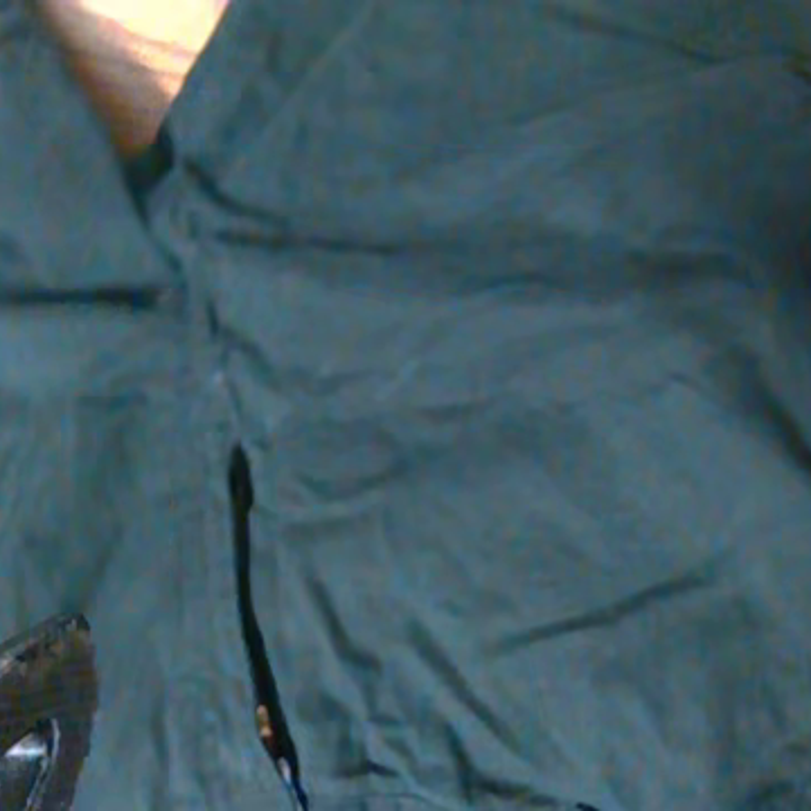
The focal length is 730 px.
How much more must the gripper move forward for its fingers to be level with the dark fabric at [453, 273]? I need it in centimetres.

21.7 centimetres.

